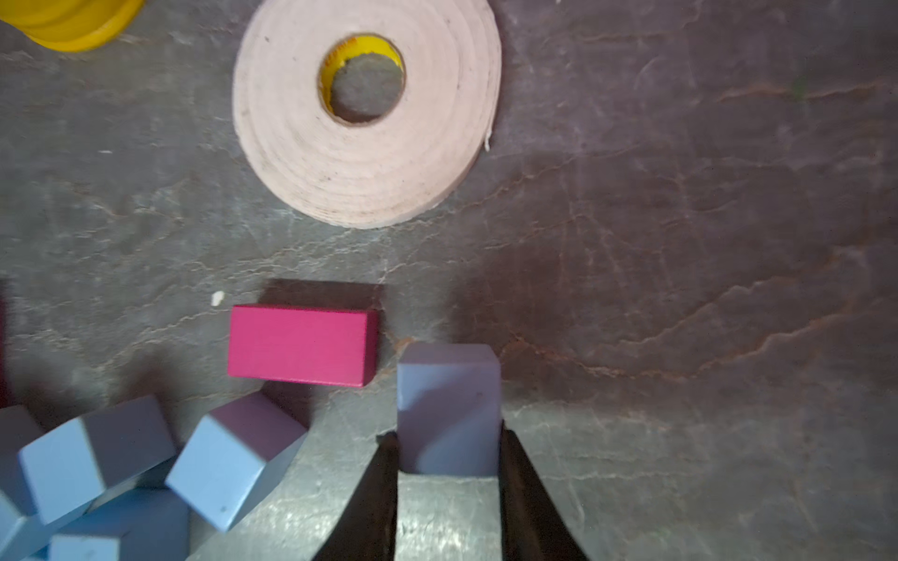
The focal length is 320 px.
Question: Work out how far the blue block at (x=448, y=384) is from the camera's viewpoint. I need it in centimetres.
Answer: 9.0

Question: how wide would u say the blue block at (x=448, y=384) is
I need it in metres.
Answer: 0.030

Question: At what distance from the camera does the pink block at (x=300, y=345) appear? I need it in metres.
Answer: 0.130

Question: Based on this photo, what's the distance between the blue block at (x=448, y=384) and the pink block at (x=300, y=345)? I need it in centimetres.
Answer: 7.2

